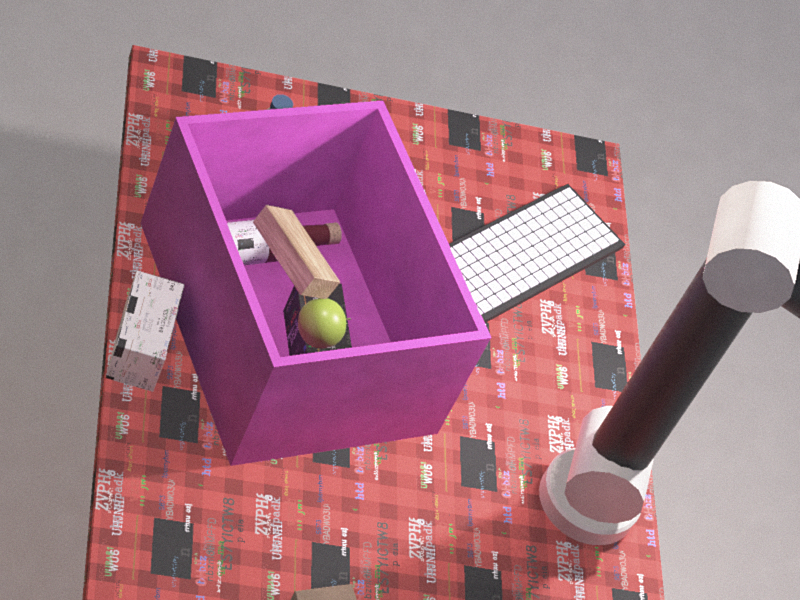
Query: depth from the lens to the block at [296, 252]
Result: 2.92 meters
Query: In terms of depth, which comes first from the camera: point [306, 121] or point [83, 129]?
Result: point [306, 121]
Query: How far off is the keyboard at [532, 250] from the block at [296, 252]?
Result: 0.48 meters
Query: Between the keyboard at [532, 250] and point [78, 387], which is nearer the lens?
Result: the keyboard at [532, 250]
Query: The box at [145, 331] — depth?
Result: 2.90 meters
